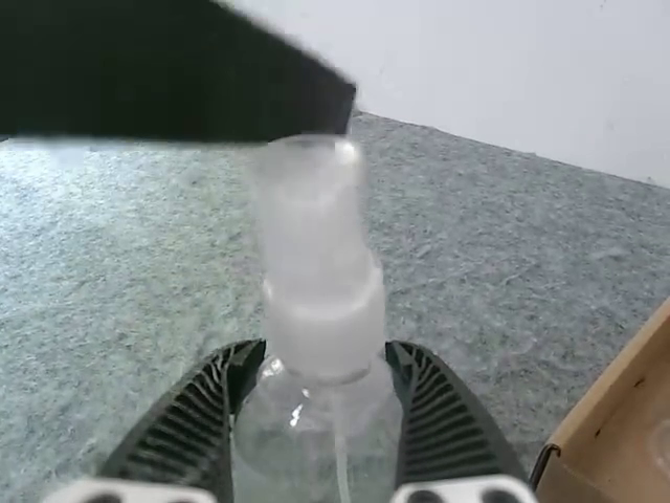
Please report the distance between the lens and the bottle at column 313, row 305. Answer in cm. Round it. The z-distance from the camera to the bottle at column 313, row 305 is 12 cm.
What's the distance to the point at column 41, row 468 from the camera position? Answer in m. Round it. From where the picture was taken, the point at column 41, row 468 is about 0.21 m away.
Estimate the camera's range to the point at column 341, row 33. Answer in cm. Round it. The camera is separated from the point at column 341, row 33 by 47 cm.
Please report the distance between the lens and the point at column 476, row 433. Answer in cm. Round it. The camera sees the point at column 476, row 433 at a depth of 9 cm.
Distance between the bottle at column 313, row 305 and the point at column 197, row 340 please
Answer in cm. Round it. The bottle at column 313, row 305 and the point at column 197, row 340 are 16 cm apart.
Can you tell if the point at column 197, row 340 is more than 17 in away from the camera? Nope.
